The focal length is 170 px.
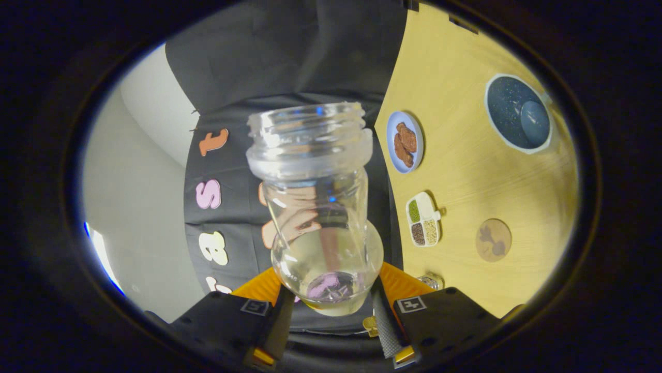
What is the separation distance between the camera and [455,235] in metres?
0.285

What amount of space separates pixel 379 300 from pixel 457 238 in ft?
0.994

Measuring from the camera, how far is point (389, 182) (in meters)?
0.748

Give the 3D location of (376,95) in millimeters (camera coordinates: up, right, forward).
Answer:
(708, 255, 887)

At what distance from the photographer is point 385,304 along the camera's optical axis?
71mm

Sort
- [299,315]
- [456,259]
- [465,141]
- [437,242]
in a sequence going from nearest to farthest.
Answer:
1. [465,141]
2. [456,259]
3. [437,242]
4. [299,315]

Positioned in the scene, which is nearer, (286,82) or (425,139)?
(425,139)

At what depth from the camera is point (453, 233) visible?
0.953 feet

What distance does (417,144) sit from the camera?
1.198 ft

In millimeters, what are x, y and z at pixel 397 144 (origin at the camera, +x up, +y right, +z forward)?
(174, 191, 485)

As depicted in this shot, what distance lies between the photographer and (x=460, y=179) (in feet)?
0.864

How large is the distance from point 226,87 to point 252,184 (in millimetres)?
890

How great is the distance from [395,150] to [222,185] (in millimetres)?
925

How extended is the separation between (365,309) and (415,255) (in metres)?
0.499

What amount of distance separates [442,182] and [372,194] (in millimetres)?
439

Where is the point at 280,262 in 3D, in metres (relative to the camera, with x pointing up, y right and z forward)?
(-0.047, -0.033, 0.087)

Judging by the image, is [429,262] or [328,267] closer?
[328,267]

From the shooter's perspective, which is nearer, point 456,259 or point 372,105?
point 456,259

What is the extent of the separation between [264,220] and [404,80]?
87.2 centimetres

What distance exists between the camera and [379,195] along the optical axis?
751 mm

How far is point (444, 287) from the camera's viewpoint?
0.969 ft

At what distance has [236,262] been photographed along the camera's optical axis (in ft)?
2.423

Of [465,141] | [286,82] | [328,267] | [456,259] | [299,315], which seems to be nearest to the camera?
[328,267]
